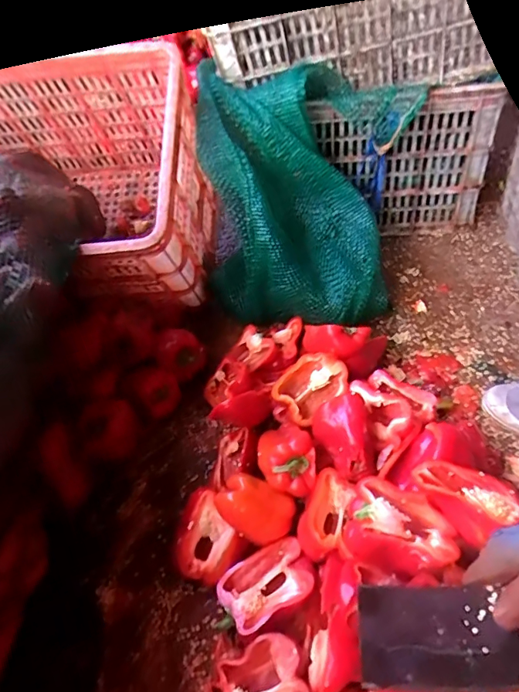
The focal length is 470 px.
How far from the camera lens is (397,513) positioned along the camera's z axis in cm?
49.4

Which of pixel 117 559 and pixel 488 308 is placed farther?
pixel 488 308

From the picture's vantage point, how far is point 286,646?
18.19 inches

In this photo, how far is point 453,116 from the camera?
0.80 metres

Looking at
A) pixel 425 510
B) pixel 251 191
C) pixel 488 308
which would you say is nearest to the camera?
pixel 425 510

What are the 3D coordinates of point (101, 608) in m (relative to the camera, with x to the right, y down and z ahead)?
(-0.187, 0.310, 0.560)

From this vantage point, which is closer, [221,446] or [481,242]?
[221,446]

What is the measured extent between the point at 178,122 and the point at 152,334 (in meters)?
0.33

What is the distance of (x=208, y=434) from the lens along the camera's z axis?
71.5 cm

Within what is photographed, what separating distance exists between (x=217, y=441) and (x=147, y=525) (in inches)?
5.92

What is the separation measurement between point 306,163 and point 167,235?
0.936ft

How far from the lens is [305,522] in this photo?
550 millimetres

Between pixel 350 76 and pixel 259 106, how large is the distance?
0.17m

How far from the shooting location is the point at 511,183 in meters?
0.91

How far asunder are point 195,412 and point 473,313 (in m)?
0.51

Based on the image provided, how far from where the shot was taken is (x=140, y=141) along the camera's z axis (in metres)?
0.94

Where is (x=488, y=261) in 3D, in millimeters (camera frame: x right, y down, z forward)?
(438, -162, 904)

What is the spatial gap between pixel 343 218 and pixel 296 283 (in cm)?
16.7

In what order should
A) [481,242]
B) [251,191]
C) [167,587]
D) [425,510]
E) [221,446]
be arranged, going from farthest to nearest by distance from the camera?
[481,242]
[251,191]
[221,446]
[167,587]
[425,510]

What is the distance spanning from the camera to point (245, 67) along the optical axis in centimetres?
79.5

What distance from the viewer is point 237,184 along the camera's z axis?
0.78 meters

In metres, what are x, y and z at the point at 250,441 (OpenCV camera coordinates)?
(-0.012, 0.130, 0.644)

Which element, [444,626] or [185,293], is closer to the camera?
[444,626]
